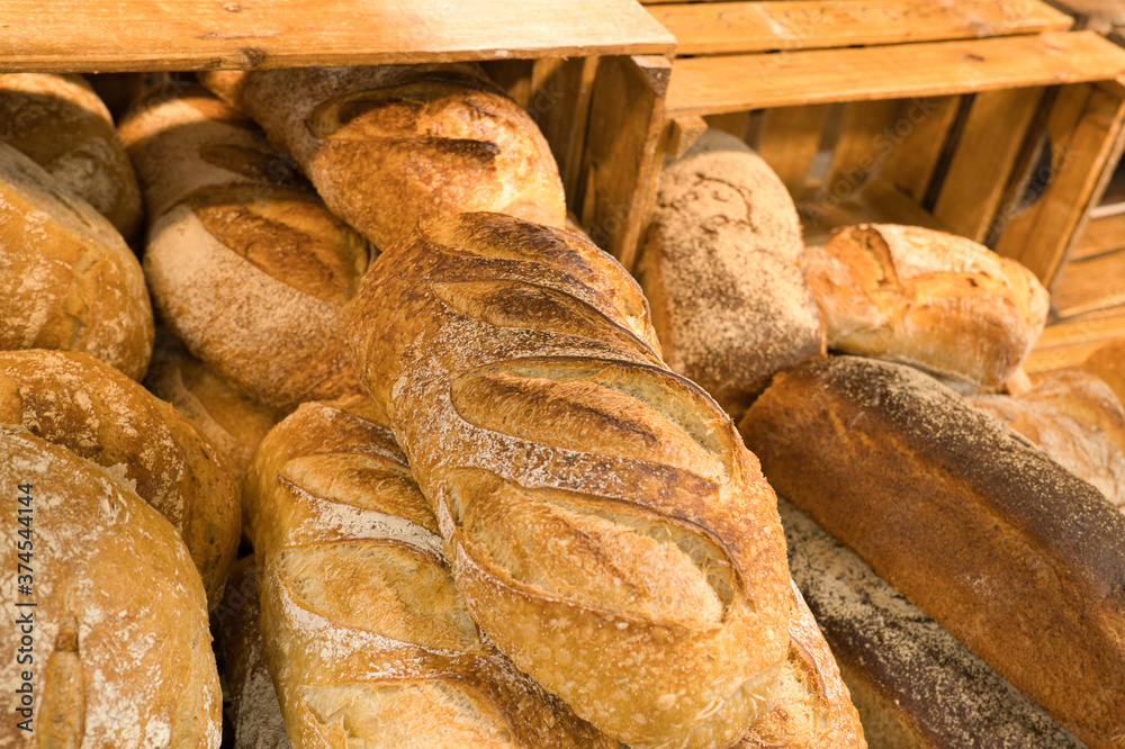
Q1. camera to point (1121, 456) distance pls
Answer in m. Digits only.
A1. 0.949

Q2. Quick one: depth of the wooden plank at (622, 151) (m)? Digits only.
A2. 0.912

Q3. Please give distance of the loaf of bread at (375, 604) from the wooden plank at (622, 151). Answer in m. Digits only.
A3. 0.400

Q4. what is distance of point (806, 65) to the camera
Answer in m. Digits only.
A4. 0.951

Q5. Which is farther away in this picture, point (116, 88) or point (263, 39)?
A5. point (116, 88)

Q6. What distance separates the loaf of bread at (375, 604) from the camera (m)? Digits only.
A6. 0.684

